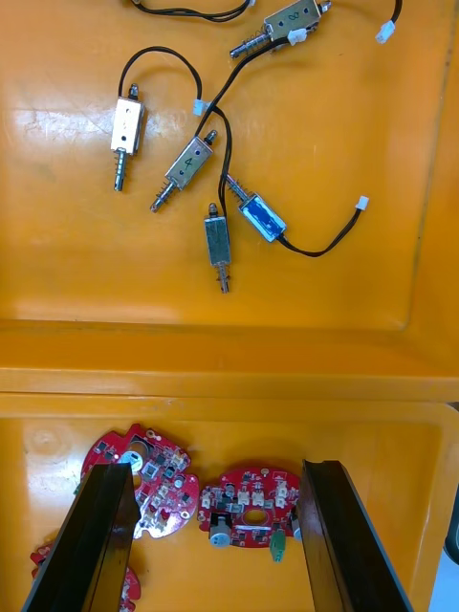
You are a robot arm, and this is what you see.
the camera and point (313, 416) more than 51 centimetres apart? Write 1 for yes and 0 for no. 0
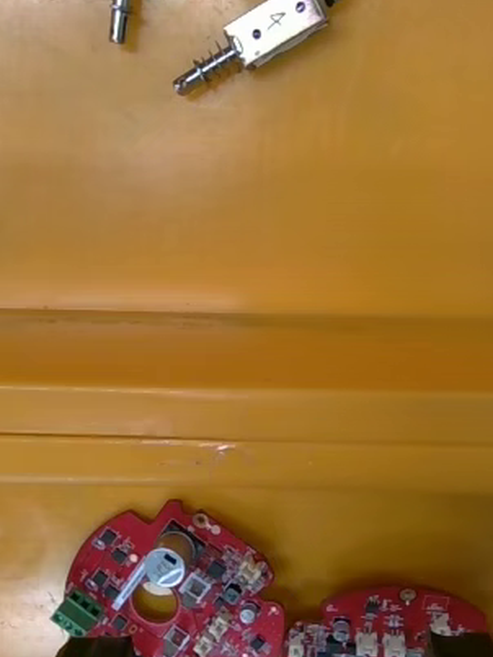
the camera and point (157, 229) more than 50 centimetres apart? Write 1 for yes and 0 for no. 0
